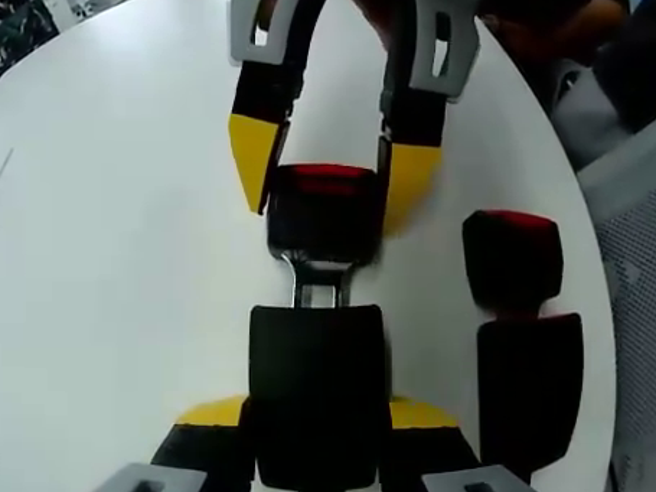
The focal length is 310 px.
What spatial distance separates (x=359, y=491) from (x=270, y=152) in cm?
15.5

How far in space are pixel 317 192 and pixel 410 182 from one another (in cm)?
4.1

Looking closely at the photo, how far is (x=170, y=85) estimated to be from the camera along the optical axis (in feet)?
0.677

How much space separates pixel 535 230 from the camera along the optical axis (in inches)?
4.88

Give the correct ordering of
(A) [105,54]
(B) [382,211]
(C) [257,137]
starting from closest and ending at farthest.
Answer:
(C) [257,137] < (B) [382,211] < (A) [105,54]

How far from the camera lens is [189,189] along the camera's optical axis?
16.4 cm

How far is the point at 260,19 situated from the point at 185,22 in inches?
11.15

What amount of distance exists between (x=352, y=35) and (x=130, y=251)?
25.8 cm

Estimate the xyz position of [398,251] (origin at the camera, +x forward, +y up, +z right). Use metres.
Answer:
(0.151, -0.003, 0.036)

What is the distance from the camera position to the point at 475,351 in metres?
0.132

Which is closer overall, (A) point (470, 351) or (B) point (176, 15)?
(A) point (470, 351)

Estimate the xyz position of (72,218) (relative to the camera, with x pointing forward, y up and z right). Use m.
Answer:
(0.156, 0.020, -0.176)

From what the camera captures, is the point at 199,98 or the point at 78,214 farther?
the point at 199,98

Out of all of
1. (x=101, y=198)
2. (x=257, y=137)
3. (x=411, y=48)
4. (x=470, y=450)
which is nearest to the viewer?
(x=470, y=450)

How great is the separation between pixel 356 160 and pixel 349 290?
0.254 feet

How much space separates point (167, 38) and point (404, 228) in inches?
12.68

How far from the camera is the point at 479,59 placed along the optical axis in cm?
23.3

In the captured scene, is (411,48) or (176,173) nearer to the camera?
(411,48)

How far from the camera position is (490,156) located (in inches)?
7.10

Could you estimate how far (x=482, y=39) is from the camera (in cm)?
25.5

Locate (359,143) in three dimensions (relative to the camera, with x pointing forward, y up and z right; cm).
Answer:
(17.9, 6.3, 2.0)

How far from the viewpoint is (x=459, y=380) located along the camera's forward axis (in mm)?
126

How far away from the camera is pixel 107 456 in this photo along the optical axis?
10.1cm
